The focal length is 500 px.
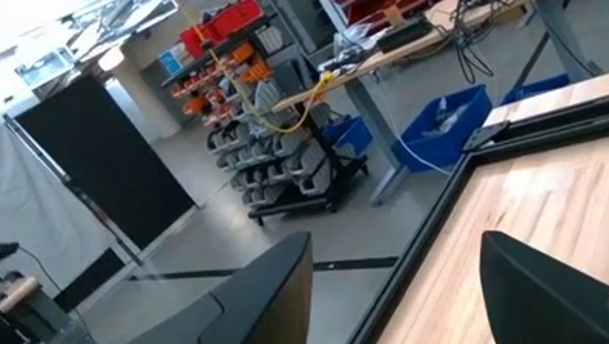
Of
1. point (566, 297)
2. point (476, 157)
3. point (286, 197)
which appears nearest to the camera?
point (566, 297)

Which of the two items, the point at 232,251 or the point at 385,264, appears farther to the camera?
the point at 232,251

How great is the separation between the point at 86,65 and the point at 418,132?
3.586 metres

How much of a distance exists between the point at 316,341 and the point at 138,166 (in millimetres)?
3079

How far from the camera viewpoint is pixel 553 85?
229.4 centimetres

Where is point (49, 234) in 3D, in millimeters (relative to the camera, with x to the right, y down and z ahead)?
(-2093, 514, 4322)

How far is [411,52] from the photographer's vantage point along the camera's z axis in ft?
6.951

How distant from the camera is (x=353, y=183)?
334.8cm

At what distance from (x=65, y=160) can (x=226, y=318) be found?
4710mm

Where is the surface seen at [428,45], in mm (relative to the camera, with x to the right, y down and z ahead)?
(521, -529, 2030)

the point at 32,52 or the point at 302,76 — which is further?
the point at 32,52

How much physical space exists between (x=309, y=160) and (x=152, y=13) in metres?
3.090

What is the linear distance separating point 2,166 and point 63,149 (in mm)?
453

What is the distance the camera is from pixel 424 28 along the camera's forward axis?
2.117 metres

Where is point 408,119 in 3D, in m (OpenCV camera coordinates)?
(0.726, -0.366, 3.380)

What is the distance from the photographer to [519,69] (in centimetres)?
309.9

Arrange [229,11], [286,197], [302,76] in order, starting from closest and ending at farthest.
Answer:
[302,76] < [229,11] < [286,197]

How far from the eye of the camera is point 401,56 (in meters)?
2.154

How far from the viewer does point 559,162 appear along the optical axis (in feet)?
1.925

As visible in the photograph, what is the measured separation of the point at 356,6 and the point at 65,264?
11.774ft

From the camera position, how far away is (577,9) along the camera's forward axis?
135.29 inches

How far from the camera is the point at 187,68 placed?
319.7 cm

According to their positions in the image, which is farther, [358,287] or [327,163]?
[327,163]
